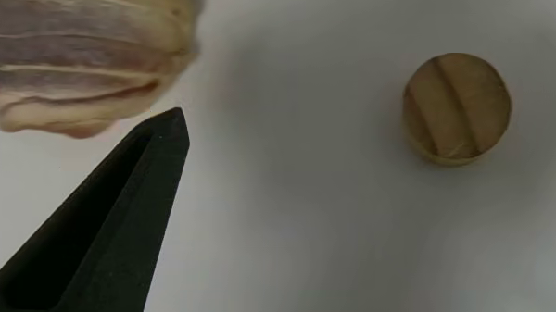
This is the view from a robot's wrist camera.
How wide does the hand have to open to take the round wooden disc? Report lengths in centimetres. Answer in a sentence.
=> To grasp the round wooden disc, the gripper must open about 3.3cm.
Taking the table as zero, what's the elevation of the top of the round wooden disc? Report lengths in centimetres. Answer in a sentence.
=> Measured up from the table, the highest point of the round wooden disc is at 2.1cm.
